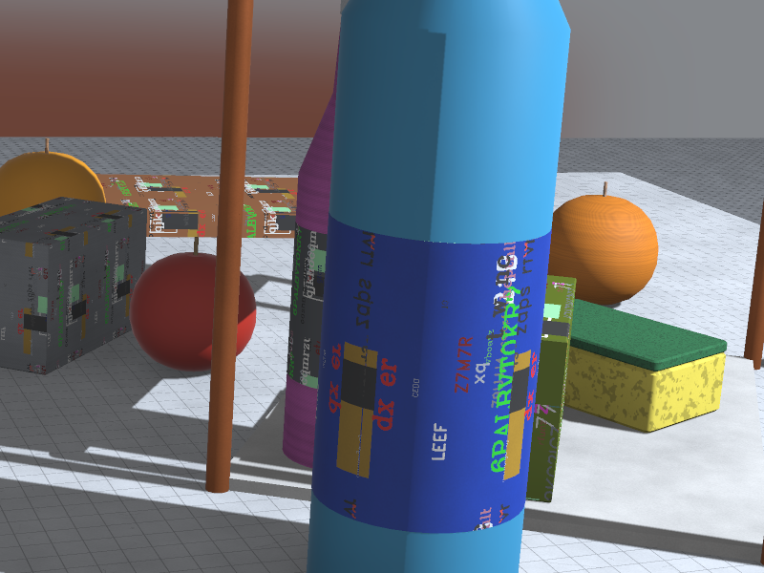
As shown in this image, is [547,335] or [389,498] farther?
[547,335]

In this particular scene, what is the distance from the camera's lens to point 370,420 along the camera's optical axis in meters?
0.64

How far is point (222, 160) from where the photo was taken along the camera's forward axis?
74.4cm

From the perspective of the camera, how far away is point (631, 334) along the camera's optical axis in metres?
0.92

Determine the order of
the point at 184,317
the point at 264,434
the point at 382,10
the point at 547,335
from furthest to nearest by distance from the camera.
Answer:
the point at 184,317 → the point at 264,434 → the point at 547,335 → the point at 382,10

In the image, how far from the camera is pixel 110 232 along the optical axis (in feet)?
3.22

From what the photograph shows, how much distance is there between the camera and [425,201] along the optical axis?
2.021ft

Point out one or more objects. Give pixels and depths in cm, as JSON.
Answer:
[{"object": "sponge", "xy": [641, 369], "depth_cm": 88.4}]

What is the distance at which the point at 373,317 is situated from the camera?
2.077 feet

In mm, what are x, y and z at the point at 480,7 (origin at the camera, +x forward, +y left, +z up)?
(603, -36, 101)

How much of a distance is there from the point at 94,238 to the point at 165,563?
1.019 ft

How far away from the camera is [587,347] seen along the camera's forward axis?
905mm

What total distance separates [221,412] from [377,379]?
0.15 m

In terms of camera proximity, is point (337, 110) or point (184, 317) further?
point (184, 317)

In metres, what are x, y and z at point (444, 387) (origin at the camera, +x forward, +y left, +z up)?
(0.633, -0.024, -0.038)

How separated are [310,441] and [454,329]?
19.2 centimetres

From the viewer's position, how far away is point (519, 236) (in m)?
0.63

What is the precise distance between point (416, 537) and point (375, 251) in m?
0.11
